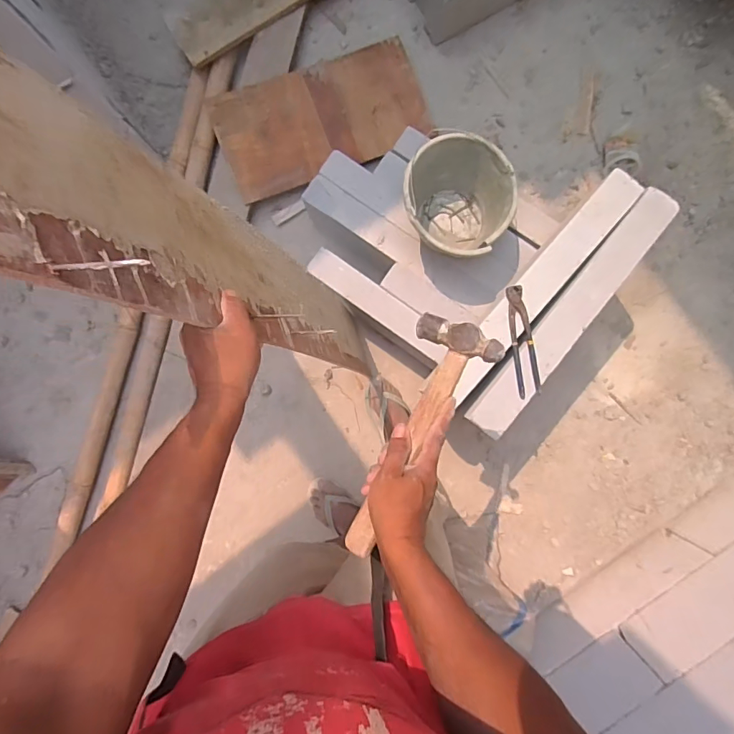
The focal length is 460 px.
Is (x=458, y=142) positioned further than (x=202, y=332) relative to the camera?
Yes

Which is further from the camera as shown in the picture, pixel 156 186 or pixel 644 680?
pixel 644 680

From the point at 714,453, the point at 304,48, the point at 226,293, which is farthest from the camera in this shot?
the point at 304,48

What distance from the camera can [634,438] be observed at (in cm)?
127.7

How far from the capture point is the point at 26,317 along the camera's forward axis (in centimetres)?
132.5

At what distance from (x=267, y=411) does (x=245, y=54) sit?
104.1 cm

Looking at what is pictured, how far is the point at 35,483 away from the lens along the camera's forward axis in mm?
1313

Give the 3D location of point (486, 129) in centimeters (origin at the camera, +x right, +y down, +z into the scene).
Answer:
(35.0, -69.8, 134.0)

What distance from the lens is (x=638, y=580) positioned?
44.01 inches

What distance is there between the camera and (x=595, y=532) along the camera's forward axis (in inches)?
49.50

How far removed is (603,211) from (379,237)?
0.496 m

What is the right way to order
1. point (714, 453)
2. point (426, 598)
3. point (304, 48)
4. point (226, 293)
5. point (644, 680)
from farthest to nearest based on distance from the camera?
1. point (304, 48)
2. point (714, 453)
3. point (644, 680)
4. point (226, 293)
5. point (426, 598)

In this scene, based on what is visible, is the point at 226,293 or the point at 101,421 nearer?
the point at 226,293

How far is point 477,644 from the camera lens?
1.341 ft

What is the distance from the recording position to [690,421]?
1268 mm

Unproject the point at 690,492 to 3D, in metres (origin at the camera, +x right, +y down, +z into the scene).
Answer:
(0.884, 0.342, 1.246)

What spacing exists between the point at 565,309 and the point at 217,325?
2.303 feet

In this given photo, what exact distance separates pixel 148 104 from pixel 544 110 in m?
1.183

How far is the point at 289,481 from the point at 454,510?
1.542 feet

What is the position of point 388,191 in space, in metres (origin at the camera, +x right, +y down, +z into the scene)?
(0.053, -0.435, 1.134)

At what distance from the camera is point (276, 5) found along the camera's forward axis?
1.285m

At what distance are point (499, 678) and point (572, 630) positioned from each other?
86.8cm

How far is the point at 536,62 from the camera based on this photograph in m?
1.330
